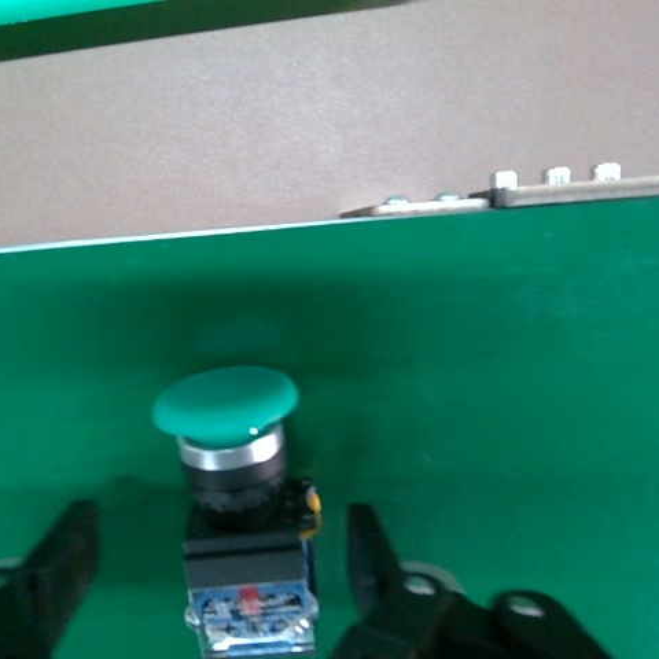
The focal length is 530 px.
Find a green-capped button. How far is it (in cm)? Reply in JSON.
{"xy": [217, 408], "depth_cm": 14.2}
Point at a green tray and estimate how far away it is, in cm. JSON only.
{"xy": [492, 364], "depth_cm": 15.3}
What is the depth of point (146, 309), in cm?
15.5
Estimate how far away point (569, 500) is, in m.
0.162
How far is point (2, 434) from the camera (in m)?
0.166
